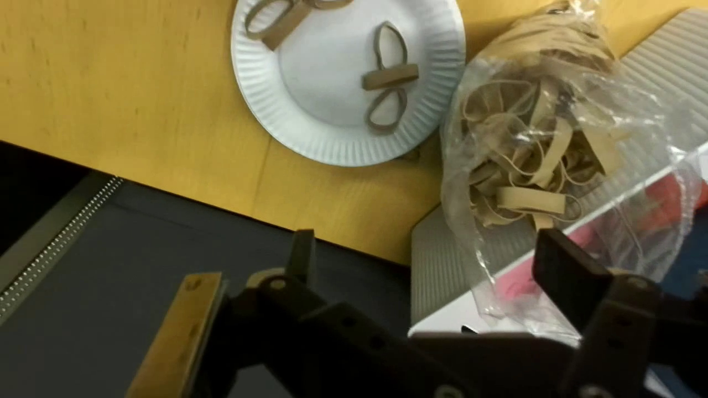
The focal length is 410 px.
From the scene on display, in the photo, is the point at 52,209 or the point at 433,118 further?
the point at 52,209

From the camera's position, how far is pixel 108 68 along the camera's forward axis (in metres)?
0.441

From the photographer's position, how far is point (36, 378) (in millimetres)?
414

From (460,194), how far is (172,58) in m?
0.339

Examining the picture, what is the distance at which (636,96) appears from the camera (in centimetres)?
25.0

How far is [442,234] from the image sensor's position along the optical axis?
0.457 metres

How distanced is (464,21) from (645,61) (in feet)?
0.524

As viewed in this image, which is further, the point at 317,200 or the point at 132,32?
the point at 317,200

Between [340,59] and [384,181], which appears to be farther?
[384,181]

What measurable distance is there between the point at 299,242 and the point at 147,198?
19.31 inches

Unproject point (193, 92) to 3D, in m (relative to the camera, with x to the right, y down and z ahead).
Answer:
(-0.177, -0.119, 0.449)

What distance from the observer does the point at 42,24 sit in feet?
1.366

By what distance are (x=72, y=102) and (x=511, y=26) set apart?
0.482 m

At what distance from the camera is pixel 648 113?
251 millimetres

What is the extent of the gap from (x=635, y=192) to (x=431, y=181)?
235 millimetres

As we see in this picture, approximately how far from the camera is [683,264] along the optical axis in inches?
15.77

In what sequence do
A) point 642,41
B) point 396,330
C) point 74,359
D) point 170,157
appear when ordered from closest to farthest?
1. point 642,41
2. point 74,359
3. point 170,157
4. point 396,330

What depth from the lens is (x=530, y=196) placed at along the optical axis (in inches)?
11.15

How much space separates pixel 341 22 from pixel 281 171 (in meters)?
0.194

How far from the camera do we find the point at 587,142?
257 mm

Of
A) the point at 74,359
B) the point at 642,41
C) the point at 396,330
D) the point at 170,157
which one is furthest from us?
the point at 396,330

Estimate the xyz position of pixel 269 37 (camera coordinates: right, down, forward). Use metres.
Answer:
(-0.082, -0.158, 0.394)

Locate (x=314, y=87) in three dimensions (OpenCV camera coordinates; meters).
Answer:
(-0.041, -0.119, 0.427)
